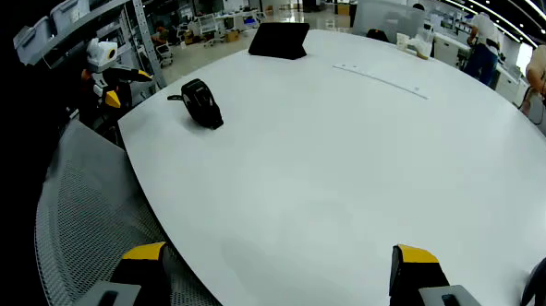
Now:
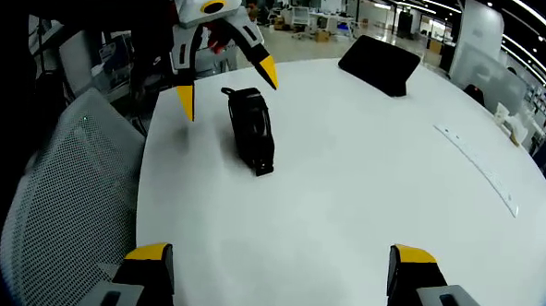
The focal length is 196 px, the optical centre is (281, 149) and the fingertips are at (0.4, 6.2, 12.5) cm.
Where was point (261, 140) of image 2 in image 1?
[210, 108]
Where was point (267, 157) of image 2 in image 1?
[217, 116]
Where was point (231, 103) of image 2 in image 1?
[184, 92]
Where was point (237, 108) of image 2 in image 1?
[188, 93]
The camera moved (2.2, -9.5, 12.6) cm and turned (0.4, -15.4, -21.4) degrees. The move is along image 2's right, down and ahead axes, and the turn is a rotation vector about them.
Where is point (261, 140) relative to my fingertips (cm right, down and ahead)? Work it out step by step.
Same point in image 1: (210, 108)
Lens distortion: too large to triangulate
Estimated depth ≈ 24.3 cm
Right of the camera = (x − centre x) × depth ÷ focal length = (261 − 281) × 24.3 ÷ 196 = -2.5 cm
Down from the camera = (y − centre y) × depth ÷ focal length = (140 − 149) × 24.3 ÷ 196 = -1.1 cm
Offset = (right, down, depth) − fingertips = (-2.5, -1.1, 24.3) − (0.4, 6.2, 12.5) = (-2.9, -7.3, 11.8) cm
Between the fingers? no
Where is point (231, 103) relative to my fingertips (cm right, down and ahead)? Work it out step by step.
Same point in image 1: (184, 92)
Lens distortion: too large to triangulate
Estimated depth ≈ 24.6 cm
Right of the camera ≈ -6.5 cm
Down from the camera ≈ -6.0 cm
Offset = (right, down, depth) − fingertips = (-6.5, -6.0, 24.6) − (0.4, 6.2, 12.5) = (-6.9, -12.2, 12.1) cm
Between the fingers? no
